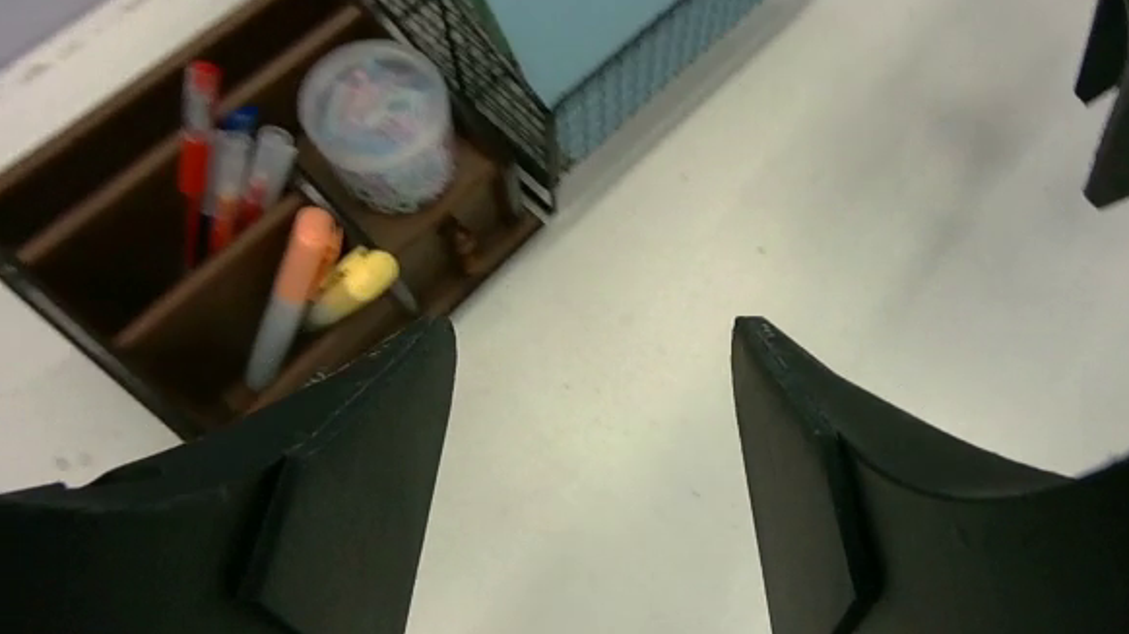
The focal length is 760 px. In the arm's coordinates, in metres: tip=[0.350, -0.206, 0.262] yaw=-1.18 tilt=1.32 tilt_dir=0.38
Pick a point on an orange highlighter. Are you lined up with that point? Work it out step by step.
Orange highlighter: pixel (290, 291)
Spot straight below the gripper: (589, 499)
Error right in the image ≈ -0.131 m
Error up in the image ≈ 0.075 m
Image right, in the arm's axes = (cos(yaw), sin(yaw)) = (cos(-1.18), sin(-1.18)) = (0.381, -0.925)
Image up, in the arm's axes = (-sin(yaw), cos(yaw)) = (0.925, 0.381)
Move = error right × image right + error up × image up = -0.131 × (0.381, -0.925) + 0.075 × (0.925, 0.381) = (0.019, 0.150) m
New position = tip + move = (0.350, -0.206) + (0.019, 0.150) = (0.369, -0.056) m
Distance to move = √(0.019² + 0.150²) = 0.151 m
Lined up (within 0.02 m)? 0.151 ≥ 0.02, so no
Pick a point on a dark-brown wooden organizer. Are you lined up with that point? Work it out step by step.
Dark-brown wooden organizer: pixel (130, 282)
Spot straight below the gripper: (589, 499)
Error right in the image ≈ -0.203 m
Error up in the image ≈ 0.080 m
Image right, in the arm's axes = (cos(yaw), sin(yaw)) = (cos(-1.18), sin(-1.18)) = (0.381, -0.925)
Image up, in the arm's axes = (-sin(yaw), cos(yaw)) = (0.925, 0.381)
Move = error right × image right + error up × image up = -0.203 × (0.381, -0.925) + 0.080 × (0.925, 0.381) = (-0.003, 0.218) m
New position = tip + move = (0.350, -0.206) + (-0.003, 0.218) = (0.347, 0.012) m
Distance to move = √((-0.003)² + 0.218²) = 0.218 m
Lined up (within 0.02 m)? 0.218 ≥ 0.02, so no
